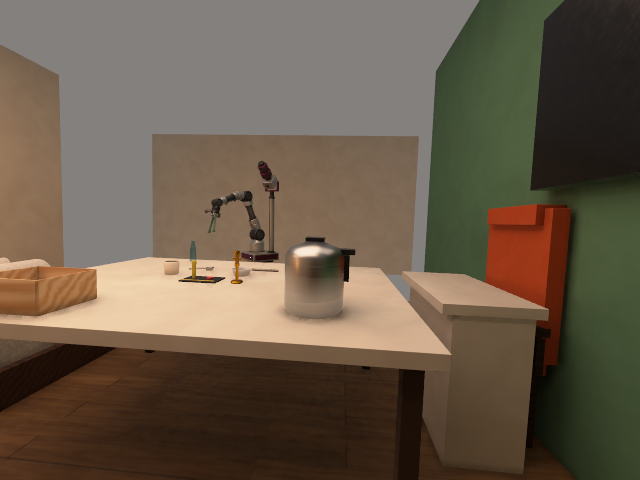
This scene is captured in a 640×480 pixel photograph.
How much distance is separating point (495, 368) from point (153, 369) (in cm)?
214.5

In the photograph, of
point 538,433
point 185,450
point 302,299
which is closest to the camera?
point 302,299

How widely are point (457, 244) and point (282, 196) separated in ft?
14.07

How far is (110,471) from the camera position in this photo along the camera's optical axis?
3.832ft

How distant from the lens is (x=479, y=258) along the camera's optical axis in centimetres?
211.6

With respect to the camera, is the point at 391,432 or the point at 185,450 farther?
the point at 391,432

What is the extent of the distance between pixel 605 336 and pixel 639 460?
41.1 cm

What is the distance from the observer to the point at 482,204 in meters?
2.10

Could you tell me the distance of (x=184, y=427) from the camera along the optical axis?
4.683 feet

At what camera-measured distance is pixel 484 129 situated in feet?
6.95

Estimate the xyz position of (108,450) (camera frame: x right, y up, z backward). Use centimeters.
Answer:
(-98.8, -98.3, -127.2)

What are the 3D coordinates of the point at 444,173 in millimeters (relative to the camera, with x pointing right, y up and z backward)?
(1338, 715, -2926)

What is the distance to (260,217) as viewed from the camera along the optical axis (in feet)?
20.30

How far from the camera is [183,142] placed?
6.23 meters

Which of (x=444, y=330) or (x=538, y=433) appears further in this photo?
(x=538, y=433)

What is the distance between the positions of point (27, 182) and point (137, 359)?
311.2 centimetres

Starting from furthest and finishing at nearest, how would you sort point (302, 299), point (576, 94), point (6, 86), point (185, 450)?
1. point (6, 86)
2. point (185, 450)
3. point (576, 94)
4. point (302, 299)

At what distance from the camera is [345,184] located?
5.99m

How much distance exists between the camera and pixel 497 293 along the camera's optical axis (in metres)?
1.41

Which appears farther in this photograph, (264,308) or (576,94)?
(576,94)

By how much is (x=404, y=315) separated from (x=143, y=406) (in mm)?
1600

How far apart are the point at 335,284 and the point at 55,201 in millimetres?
4711

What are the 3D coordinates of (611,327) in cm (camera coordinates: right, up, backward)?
(114.8, -34.5, -107.2)
